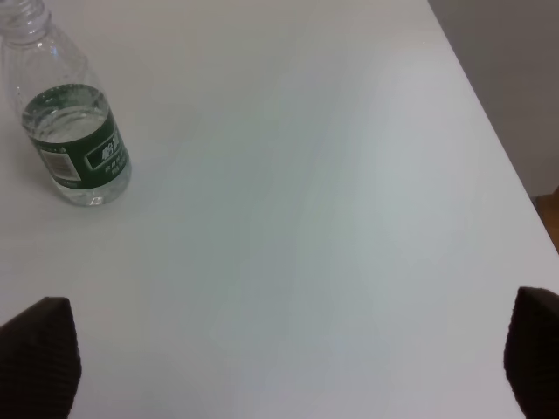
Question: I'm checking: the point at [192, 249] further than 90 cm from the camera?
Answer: Nope.

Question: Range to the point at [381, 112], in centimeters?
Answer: 48.3 cm.

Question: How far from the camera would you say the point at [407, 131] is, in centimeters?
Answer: 46.8 cm.

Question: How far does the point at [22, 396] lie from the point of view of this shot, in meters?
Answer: 0.096 m.

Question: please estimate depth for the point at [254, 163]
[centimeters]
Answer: 44.5 cm.

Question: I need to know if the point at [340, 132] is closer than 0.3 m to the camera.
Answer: Nope.

